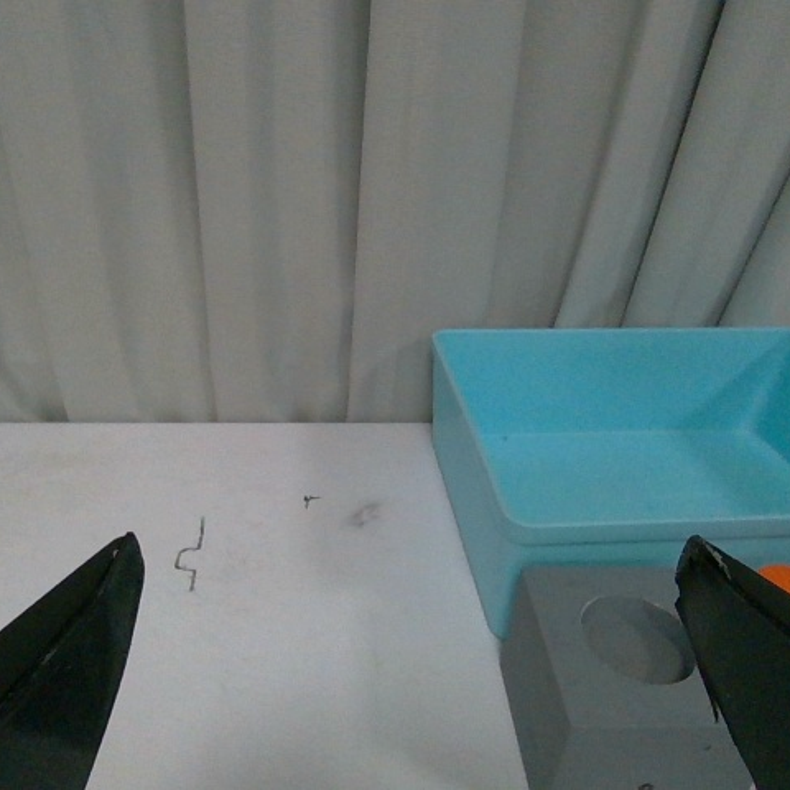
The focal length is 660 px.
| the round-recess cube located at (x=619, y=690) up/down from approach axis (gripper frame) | 7 in down |
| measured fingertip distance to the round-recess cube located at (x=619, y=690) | 9 in |
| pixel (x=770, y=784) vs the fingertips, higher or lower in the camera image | lower |
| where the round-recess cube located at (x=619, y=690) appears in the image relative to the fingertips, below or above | below |
